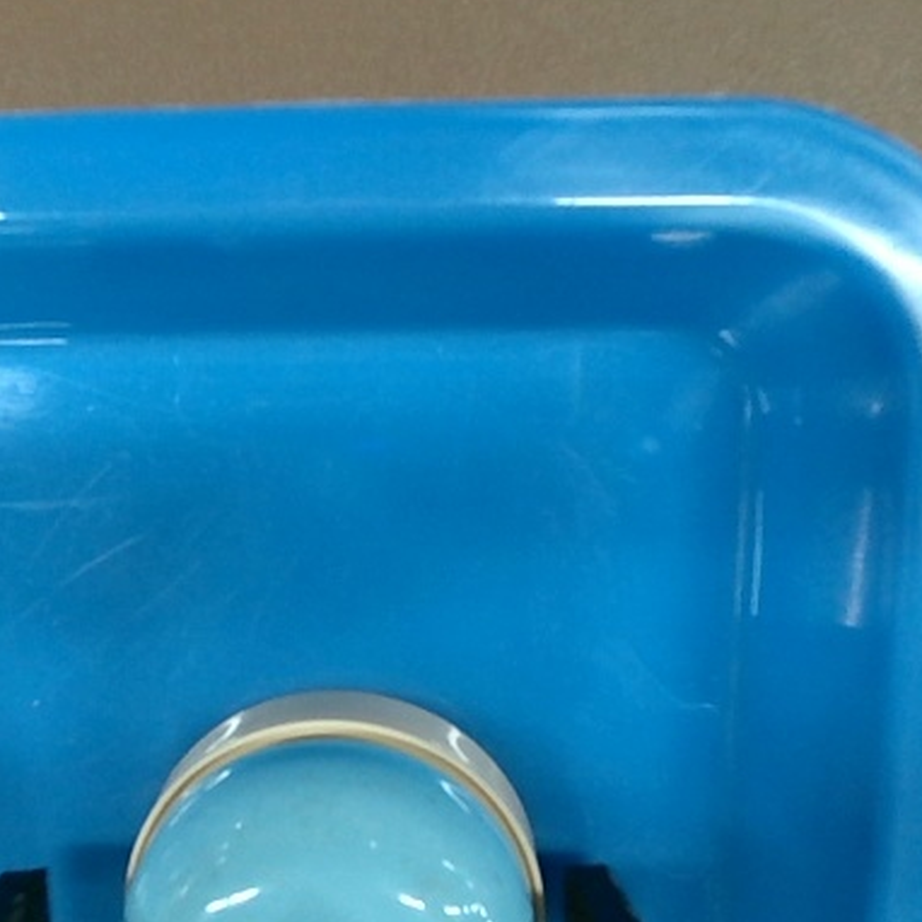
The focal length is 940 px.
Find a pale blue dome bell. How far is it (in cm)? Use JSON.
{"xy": [336, 908], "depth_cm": 11.7}
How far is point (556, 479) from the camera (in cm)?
14.0
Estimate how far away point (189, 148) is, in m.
0.104
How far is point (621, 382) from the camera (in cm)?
13.7
